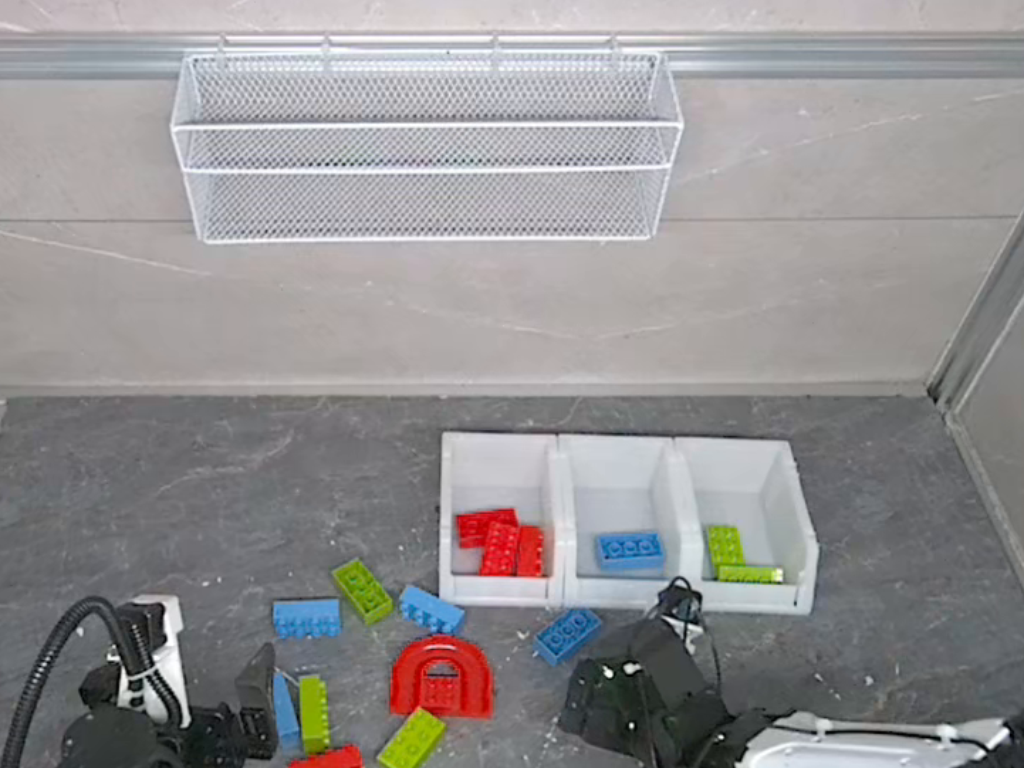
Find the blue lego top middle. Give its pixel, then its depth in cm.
(418, 606), 101.0 cm
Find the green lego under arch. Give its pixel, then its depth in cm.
(421, 734), 93.7 cm
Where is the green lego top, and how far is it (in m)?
(364, 592), 1.036 m
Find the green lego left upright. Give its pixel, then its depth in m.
(313, 694), 0.956 m
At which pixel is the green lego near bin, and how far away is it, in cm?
(723, 545), 107.9 cm
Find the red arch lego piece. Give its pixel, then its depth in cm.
(449, 676), 98.0 cm
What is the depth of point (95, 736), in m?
0.63
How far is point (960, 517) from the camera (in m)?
1.12
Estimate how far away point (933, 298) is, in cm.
117.3
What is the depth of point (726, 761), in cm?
67.4
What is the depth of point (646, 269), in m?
1.14
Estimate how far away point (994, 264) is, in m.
1.13
